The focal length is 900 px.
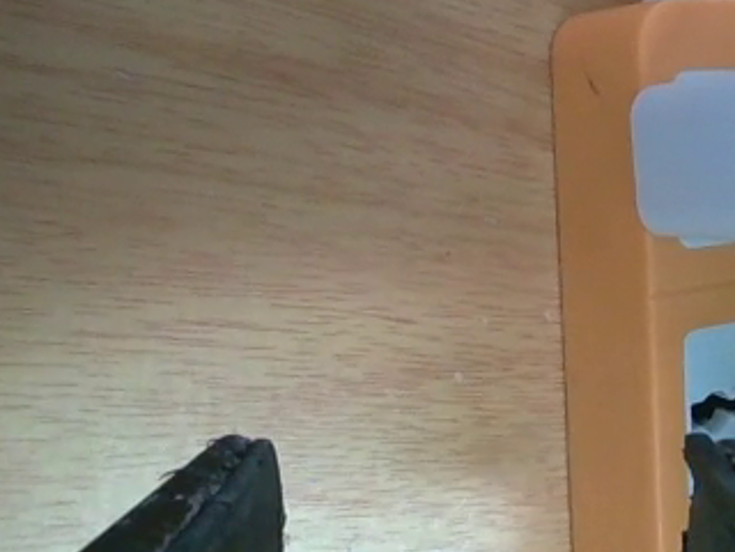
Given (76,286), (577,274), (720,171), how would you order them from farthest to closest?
(577,274) > (76,286) > (720,171)

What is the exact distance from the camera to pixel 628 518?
0.586 ft

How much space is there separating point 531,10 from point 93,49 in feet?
0.28

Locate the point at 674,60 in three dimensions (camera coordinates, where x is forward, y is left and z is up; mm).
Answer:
(156, -56, 39)

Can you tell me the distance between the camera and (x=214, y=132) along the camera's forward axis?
16.4cm

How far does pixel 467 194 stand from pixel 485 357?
0.112 feet

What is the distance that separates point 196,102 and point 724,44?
0.323 ft

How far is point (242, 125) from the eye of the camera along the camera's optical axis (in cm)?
16.5

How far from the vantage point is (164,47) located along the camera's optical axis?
159 mm

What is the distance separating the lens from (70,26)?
154 millimetres

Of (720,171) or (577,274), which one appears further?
(577,274)

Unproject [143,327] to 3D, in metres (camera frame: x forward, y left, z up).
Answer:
(0.165, 0.039, -0.009)

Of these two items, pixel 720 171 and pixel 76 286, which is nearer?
pixel 720 171

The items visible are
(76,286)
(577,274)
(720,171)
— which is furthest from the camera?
(577,274)

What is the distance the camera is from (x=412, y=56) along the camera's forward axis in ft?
0.57

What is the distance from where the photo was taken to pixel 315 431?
0.18m

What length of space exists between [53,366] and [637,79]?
0.371 feet

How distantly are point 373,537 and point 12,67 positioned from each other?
0.11m

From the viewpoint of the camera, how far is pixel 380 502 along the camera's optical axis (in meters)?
0.18

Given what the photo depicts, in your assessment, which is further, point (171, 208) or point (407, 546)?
point (407, 546)

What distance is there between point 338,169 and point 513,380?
59 mm

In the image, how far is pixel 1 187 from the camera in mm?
155

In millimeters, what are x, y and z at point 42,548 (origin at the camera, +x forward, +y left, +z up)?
(165, 54, -45)
